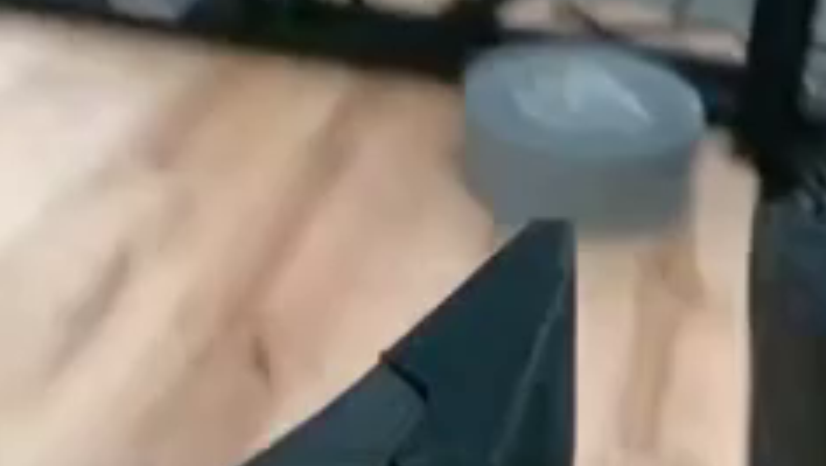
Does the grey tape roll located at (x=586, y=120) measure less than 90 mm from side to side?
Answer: nope
